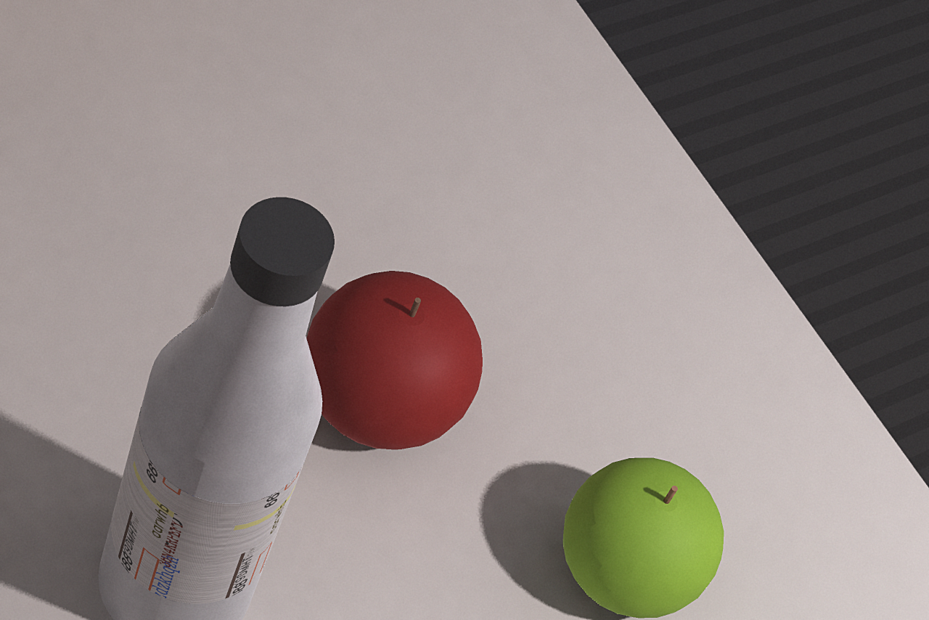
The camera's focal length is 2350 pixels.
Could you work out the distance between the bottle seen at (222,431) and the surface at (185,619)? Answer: Somewhere around 13 cm.
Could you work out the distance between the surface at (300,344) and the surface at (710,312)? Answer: Somewhere around 33 cm.
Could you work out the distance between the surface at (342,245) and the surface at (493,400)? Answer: Somewhere around 10 cm.
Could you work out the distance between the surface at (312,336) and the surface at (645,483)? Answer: Somewhere around 15 cm.
